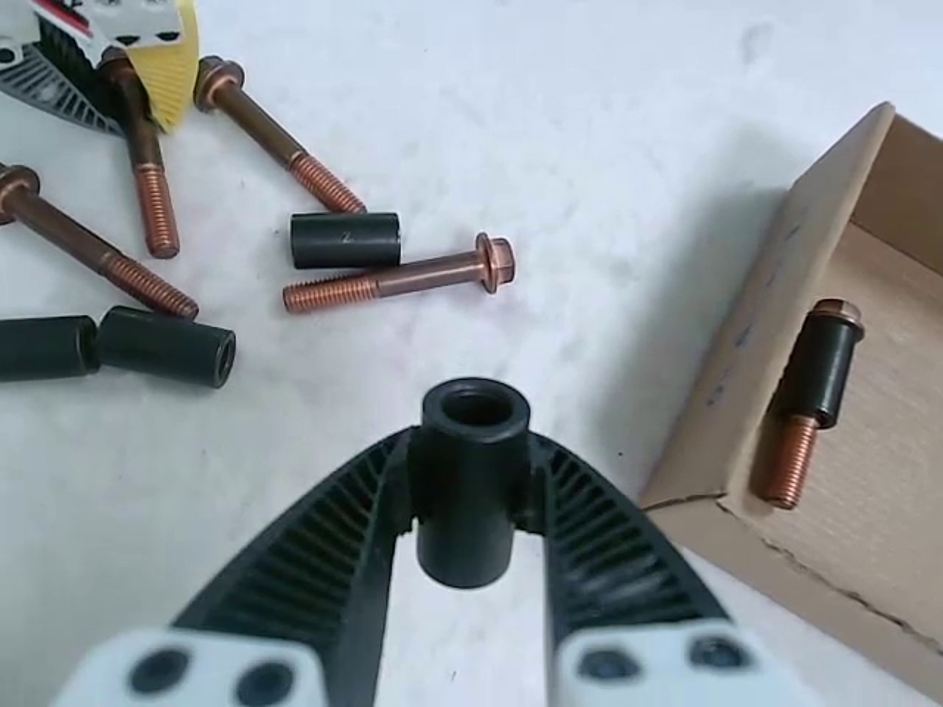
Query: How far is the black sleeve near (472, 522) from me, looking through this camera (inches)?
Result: Roughly 4.8 in.
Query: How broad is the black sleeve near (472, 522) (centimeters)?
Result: Roughly 2.3 cm.
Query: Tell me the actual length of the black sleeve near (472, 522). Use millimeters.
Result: Roughly 42 mm.
